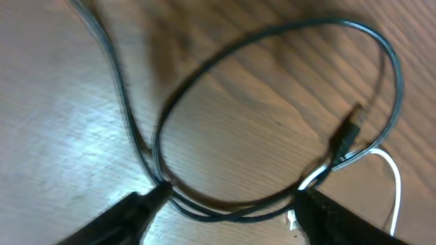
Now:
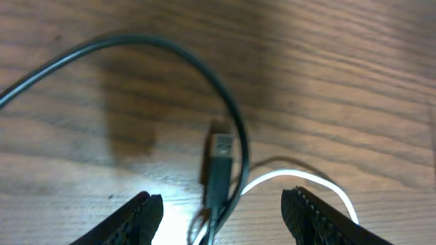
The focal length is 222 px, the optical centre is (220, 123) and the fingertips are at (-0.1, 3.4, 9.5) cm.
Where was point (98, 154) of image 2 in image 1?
[289, 92]
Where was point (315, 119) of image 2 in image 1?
[411, 126]
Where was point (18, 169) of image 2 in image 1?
[245, 82]
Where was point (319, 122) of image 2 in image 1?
[413, 130]
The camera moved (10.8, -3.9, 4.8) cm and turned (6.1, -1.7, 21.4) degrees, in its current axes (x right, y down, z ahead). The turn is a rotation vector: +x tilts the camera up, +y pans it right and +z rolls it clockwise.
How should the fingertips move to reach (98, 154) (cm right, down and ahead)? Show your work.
In image 1: (289, 92)
Lens distortion: small
With the camera's turn undone = (289, 92) rotated by (-6.1, 1.7, -21.4) degrees = (283, 91)
Disparity in x = 283 - 98 = 185 px
Pixels from centre = 283 - 220 = 63 px
Depth = (focal length * move right - pixels from centre * move ahead) / disparity = (222 * 10.8 - 63 * 4.8) / 185 = (2397.6 - 302.4) / 185 = 2095.2 / 185 = 11.3 cm
Right of the camera = (x - centre x) * depth / focal length = (98 - 220) * 11.3 / 222 = -6.2 cm
Down from the camera = (y - centre y) * depth / focal length = (154 - 123) * 11.3 / 222 = 1.6 cm
Offset = (right, down, depth) - fingertips = (-6.2, 1.6, 11.3) - (-0.1, 3.4, 9.5) = (-6.1, -1.8, 1.8) cm
Would closing now pinch that exact spot? no
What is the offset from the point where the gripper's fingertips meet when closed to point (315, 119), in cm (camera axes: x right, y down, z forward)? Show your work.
In image 1: (411, 126)
Lens distortion: small
With the camera's turn undone = (411, 126) rotated by (-6.1, 1.7, -21.4) degrees = (413, 77)
Disparity in x = 413 - 315 = 98 px
Pixels from centre = 413 - 220 = 193 px
Depth = (focal length * move right - pixels from centre * move ahead) / disparity = (222 * 10.8 - 193 * 4.8) / 98 = (2397.6 - 926.4) / 98 = 1471.2 / 98 = 15.0 cm
Right of the camera = (x - centre x) * depth / focal length = (315 - 220) * 15.0 / 222 = 6.4 cm
Down from the camera = (y - centre y) * depth / focal length = (119 - 123) * 15.0 / 222 = -0.3 cm
Offset = (right, down, depth) - fingertips = (6.4, -0.3, 15.0) - (-0.1, 3.4, 9.5) = (6.5, -3.7, 5.5) cm
Would closing now pinch that exact spot? no
